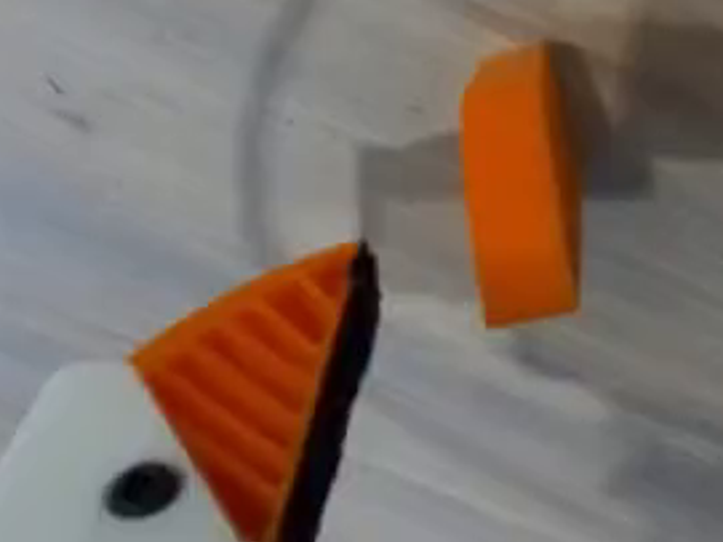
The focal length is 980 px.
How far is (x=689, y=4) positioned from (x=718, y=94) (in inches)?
1.03

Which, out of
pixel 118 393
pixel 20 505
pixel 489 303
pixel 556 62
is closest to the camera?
pixel 20 505

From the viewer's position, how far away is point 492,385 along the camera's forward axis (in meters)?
0.302

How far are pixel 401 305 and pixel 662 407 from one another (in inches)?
3.41

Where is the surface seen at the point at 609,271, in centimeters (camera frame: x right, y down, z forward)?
(7.2, 0.0, 27.8)

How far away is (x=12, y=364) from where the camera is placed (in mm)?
333

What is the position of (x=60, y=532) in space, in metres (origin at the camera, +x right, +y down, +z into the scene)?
(-0.040, 0.035, 0.145)

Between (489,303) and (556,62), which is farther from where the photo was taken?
(556,62)

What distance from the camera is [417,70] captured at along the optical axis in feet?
0.877

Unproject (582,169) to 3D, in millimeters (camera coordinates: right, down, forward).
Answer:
(62, -29, 268)

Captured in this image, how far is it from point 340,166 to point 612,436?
11.9 centimetres

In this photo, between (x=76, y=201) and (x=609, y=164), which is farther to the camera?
(x=76, y=201)

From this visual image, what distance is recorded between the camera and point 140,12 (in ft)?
0.911

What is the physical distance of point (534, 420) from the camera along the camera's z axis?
30.4 cm

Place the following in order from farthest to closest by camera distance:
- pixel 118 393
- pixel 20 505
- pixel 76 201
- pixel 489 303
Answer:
pixel 76 201
pixel 489 303
pixel 118 393
pixel 20 505

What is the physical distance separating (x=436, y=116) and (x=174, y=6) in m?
0.075

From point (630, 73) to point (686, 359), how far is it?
0.294ft

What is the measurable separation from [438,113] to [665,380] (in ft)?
0.350

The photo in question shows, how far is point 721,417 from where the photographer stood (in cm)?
29.0

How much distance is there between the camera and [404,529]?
331 millimetres

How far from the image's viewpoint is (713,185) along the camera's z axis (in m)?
0.261

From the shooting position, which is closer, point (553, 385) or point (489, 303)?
point (489, 303)

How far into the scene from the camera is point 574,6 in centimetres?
25.1
